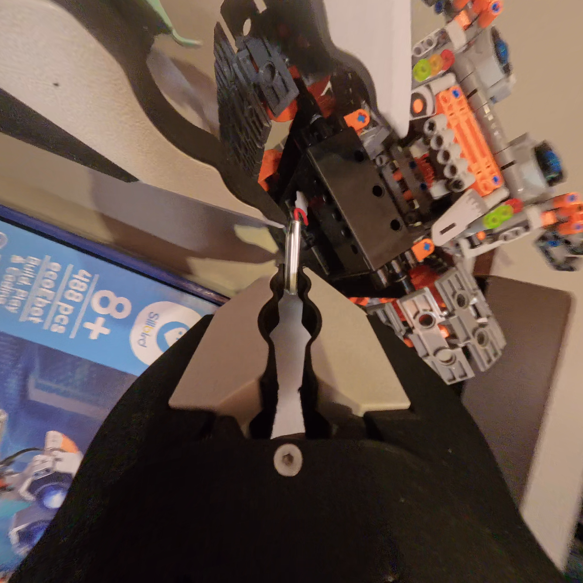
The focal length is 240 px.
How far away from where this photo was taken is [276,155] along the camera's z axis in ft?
0.481

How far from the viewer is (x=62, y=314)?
14.5 centimetres

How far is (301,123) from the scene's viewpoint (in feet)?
0.333

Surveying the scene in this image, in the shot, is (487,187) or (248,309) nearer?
(248,309)

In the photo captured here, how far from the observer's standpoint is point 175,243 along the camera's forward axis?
0.667ft

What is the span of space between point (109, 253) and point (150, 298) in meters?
0.035

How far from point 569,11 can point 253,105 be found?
0.343m

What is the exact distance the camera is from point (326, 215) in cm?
11.2

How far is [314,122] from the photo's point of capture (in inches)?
3.81

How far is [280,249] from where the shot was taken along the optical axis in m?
0.210

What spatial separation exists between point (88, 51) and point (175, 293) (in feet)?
0.381

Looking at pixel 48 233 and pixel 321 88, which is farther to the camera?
pixel 48 233

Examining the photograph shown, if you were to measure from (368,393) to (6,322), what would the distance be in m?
0.200

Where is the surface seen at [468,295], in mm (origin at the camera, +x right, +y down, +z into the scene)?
(78, 2, 109)

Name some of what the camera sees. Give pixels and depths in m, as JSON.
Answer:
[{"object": "dark grey mat", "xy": [520, 347], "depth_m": 0.240}, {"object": "black box", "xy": [363, 189], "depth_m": 0.105}, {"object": "thin silver battery pack", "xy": [291, 252], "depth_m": 0.127}]

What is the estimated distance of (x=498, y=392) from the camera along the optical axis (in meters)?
0.241

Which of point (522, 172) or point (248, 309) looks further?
point (522, 172)

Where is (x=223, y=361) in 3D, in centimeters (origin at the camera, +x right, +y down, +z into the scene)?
(-2.1, 2.2, 7.5)
